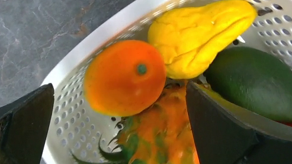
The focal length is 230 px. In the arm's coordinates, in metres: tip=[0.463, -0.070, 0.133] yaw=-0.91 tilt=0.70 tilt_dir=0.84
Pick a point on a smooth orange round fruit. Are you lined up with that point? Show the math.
Smooth orange round fruit: pixel (124, 77)
Going straight down, the gripper lands at: (120, 86)
Gap right in the picture ≈ 0.003 m
Gap up in the picture ≈ 0.007 m
Picture right, in the arm's axes = (cos(yaw), sin(yaw)) = (cos(-0.91), sin(-0.91)) = (0.614, -0.790)
Picture up, in the arm's axes = (-sin(yaw), cos(yaw)) = (0.790, 0.614)
Move = gap right · picture right + gap up · picture up = 0.003 · (0.614, -0.790) + 0.007 · (0.790, 0.614) = (0.007, 0.002) m
Goal = tip + move = (0.463, -0.070) + (0.007, 0.002) = (0.470, -0.068) m
Distance to move = √(0.007² + 0.002²) = 0.007 m
Lined up (within 0.02 m)? 0.007 < 0.02, so yes
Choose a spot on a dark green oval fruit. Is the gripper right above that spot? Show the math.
Dark green oval fruit: pixel (254, 82)
Going straight down, the gripper lands at: (120, 86)
Gap right in the picture ≈ 0.104 m
Gap up in the picture ≈ -0.009 m
Picture right, in the arm's axes = (cos(yaw), sin(yaw)) = (cos(-0.91), sin(-0.91)) = (0.614, -0.790)
Picture up, in the arm's axes = (-sin(yaw), cos(yaw)) = (0.790, 0.614)
Move = gap right · picture right + gap up · picture up = 0.104 · (0.614, -0.790) + (-0.009) · (0.790, 0.614) = (0.057, -0.088) m
Goal = tip + move = (0.463, -0.070) + (0.057, -0.088) = (0.520, -0.158) m
Distance to move = √(0.057² + (-0.088)²) = 0.105 m
Lined up (within 0.02 m)? 0.105 ≥ 0.02, so no
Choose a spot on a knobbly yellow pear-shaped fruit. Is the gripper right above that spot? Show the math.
Knobbly yellow pear-shaped fruit: pixel (195, 35)
Going straight down, the gripper lands at: (120, 86)
Gap right in the picture ≈ 0.053 m
Gap up in the picture ≈ 0.031 m
Picture right, in the arm's axes = (cos(yaw), sin(yaw)) = (cos(-0.91), sin(-0.91)) = (0.614, -0.790)
Picture up, in the arm's axes = (-sin(yaw), cos(yaw)) = (0.790, 0.614)
Move = gap right · picture right + gap up · picture up = 0.053 · (0.614, -0.790) + 0.031 · (0.790, 0.614) = (0.057, -0.023) m
Goal = tip + move = (0.463, -0.070) + (0.057, -0.023) = (0.520, -0.093) m
Distance to move = √(0.057² + (-0.023)²) = 0.061 m
Lined up (within 0.02 m)? 0.061 ≥ 0.02, so no
